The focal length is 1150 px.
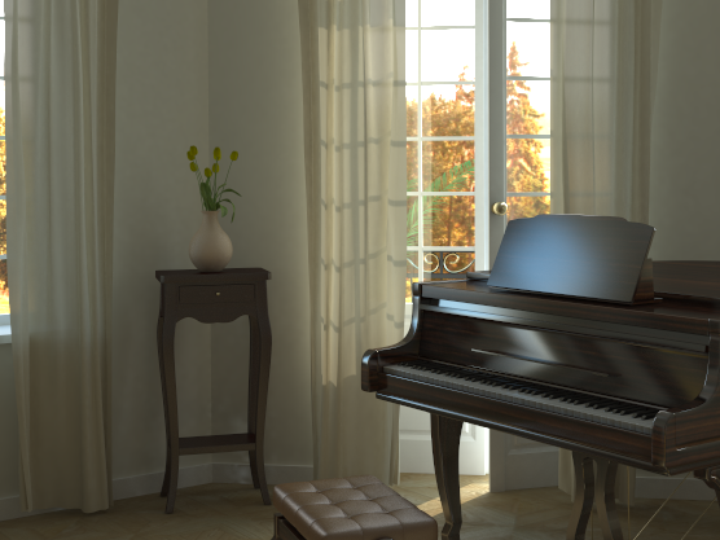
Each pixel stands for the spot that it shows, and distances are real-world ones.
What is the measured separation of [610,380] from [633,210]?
1838 millimetres

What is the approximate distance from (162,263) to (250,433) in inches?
37.6

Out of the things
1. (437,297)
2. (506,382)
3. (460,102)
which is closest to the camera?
(506,382)

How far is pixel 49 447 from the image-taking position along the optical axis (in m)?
5.42

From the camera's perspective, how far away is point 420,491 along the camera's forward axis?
580cm

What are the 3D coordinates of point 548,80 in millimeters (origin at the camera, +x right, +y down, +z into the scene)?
(947, -950, 5699)

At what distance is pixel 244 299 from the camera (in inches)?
217

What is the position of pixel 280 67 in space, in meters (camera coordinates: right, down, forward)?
(-0.40, -1.02, 5.79)

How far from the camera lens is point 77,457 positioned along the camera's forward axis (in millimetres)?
5465

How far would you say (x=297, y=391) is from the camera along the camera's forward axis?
5.92 m

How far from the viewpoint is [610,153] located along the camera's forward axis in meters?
5.39

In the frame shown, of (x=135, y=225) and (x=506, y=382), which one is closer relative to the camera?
(x=506, y=382)

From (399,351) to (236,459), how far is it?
1.84 meters

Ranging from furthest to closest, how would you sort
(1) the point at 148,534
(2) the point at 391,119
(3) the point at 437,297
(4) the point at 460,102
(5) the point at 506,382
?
1. (4) the point at 460,102
2. (2) the point at 391,119
3. (1) the point at 148,534
4. (3) the point at 437,297
5. (5) the point at 506,382

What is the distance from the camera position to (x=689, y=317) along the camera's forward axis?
343cm

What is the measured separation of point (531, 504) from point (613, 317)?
209 centimetres

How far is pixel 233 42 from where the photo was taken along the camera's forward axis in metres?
5.83

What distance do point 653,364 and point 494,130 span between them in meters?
2.28

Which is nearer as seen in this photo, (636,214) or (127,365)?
(636,214)

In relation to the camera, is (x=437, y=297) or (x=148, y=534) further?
(x=148, y=534)

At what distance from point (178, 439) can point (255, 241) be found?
42.2 inches

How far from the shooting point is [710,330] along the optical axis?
3.36 metres

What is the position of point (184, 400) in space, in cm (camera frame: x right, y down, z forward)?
(-89, 66, 592)
